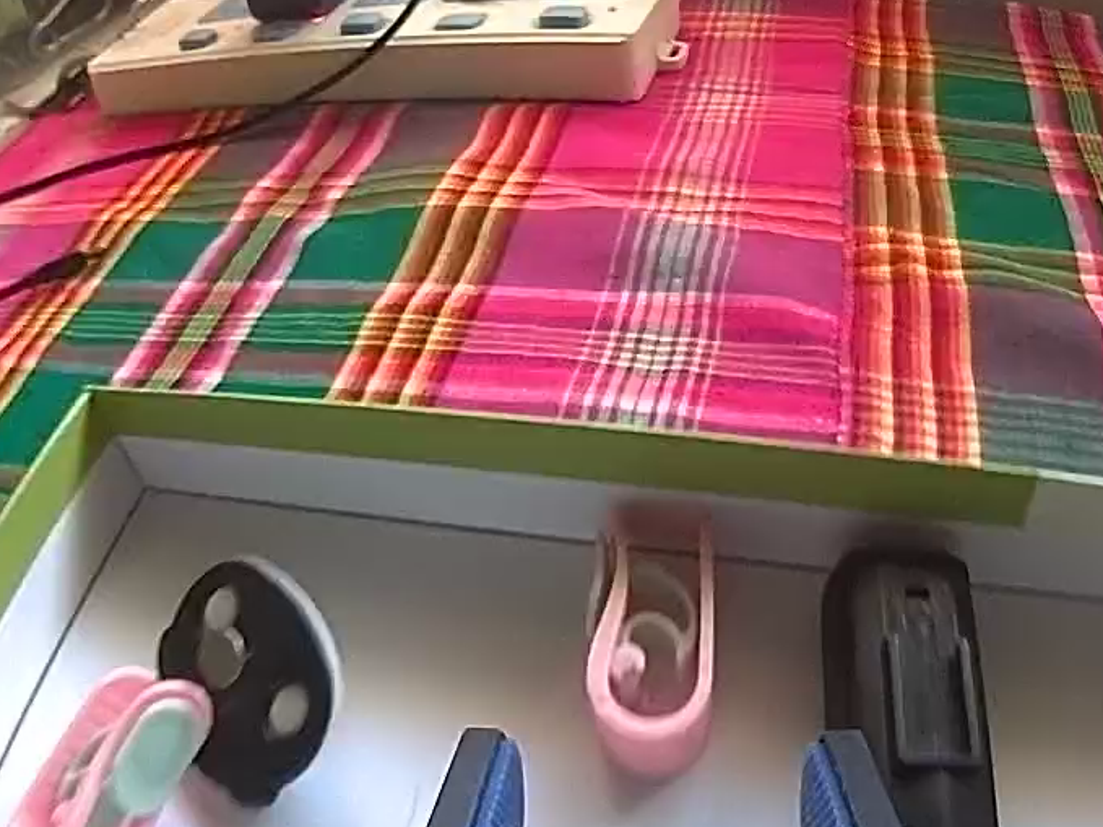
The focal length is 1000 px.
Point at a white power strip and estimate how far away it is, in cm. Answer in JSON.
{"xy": [582, 30], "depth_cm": 31.9}
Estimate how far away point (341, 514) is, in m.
0.214
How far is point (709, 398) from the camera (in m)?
0.235
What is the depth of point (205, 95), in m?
0.360
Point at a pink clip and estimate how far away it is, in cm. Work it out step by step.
Position in the image: (655, 632)
Edges: (647, 777), (651, 559)
Size in pixels = √((651 - 647)² + (777 - 559)²) = 218 px
Physical size ≈ 4.0 cm
Depth = focal length × physical size / size in pixels = 1000 × 4.0 / 218 = 18.3 cm
